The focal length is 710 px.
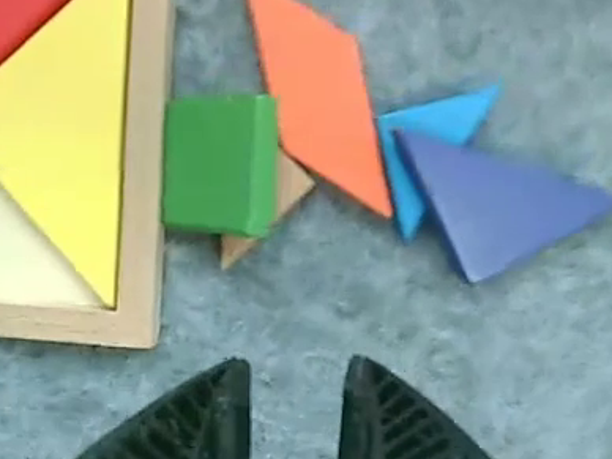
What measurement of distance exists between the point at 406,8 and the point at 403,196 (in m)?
0.054

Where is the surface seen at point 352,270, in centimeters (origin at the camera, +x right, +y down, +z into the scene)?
(1.3, 1.2, 20.5)

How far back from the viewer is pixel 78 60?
0.641ft

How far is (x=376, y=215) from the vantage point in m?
0.205

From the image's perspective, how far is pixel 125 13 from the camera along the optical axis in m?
0.196

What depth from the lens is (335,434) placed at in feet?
0.676

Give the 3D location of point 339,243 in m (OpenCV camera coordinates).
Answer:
(0.010, 0.004, 0.205)

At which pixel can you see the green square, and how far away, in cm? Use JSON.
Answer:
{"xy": [223, 161], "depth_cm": 18.5}

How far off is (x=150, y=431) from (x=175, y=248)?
4.20 inches

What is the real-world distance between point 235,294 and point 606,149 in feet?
0.370

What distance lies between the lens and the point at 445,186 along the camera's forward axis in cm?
19.0

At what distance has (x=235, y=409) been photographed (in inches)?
4.43

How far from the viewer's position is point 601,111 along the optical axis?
0.202m

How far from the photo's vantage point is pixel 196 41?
0.205 meters

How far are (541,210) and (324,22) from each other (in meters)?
0.078
